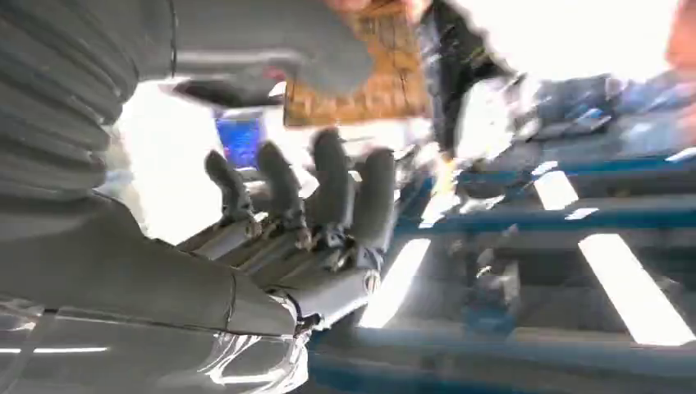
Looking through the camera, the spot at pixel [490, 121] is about 63.0 in away.
